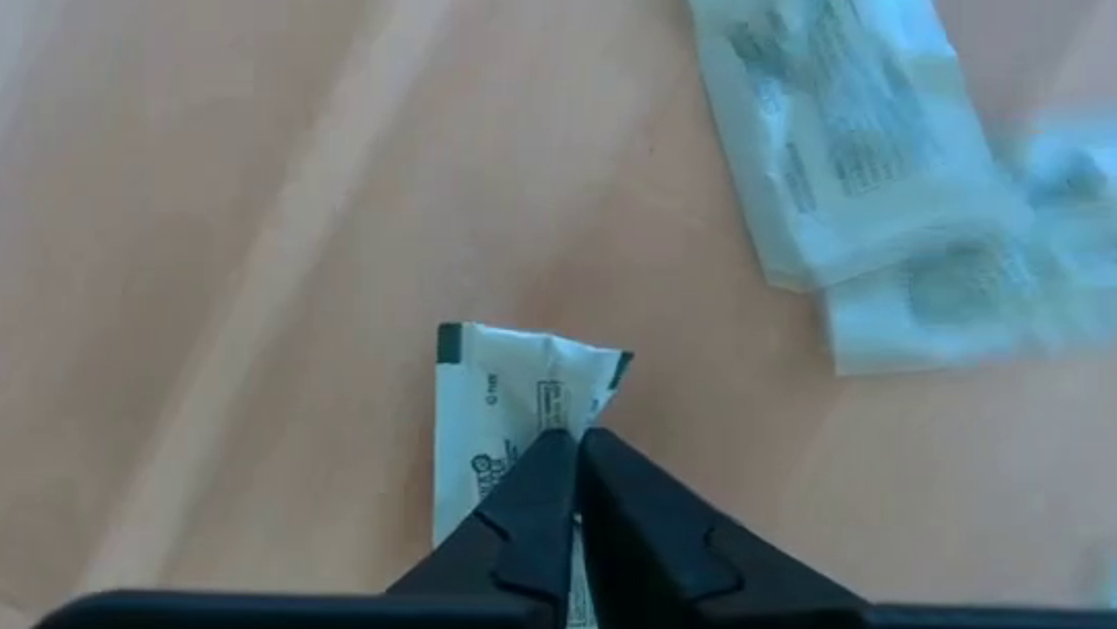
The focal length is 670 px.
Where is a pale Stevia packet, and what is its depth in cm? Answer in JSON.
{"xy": [866, 174], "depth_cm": 10.1}
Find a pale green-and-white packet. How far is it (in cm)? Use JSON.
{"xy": [528, 384], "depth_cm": 10.4}
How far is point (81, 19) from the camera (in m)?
0.11
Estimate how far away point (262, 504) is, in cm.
11.3
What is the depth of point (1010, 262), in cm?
10.3
